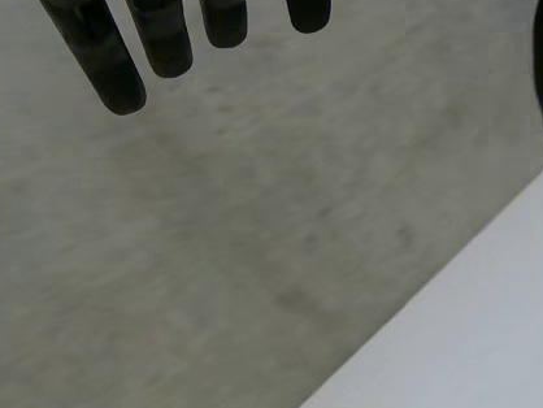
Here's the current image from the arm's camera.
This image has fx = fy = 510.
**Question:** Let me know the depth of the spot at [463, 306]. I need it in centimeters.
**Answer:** approximately 54.4 cm

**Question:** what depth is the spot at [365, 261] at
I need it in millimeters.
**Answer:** approximately 677 mm

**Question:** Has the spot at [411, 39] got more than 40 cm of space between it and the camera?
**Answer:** yes

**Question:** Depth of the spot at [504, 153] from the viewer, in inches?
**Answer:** approximately 30.0 in

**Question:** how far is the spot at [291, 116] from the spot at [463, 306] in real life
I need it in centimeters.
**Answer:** approximately 32.7 cm

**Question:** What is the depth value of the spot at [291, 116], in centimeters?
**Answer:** approximately 68.6 cm

